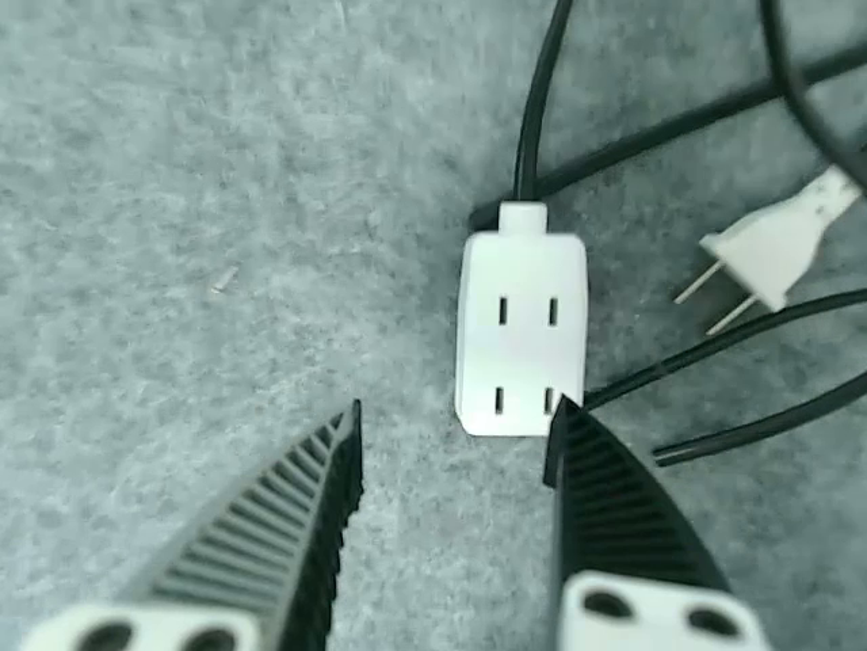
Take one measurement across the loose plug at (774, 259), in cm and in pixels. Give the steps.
Real span ≈ 2.1 cm
Opposite edges: (749, 213), (790, 287)
Span in pixels = √((790 − 749)² + (287 − 213)²) = 85 px
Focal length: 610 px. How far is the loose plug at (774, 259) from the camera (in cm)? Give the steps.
Distance = focal length × real span ÷ span in pixels = 610 × 2.1 ÷ 85 = 15.1 cm
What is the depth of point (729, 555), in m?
0.172
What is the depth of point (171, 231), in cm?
16.4
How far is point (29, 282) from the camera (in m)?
0.167
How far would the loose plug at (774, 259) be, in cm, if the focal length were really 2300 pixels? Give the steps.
Distance = focal length × real span ÷ span in pixels = 2300 × 2.1 ÷ 85 = 56.8 cm
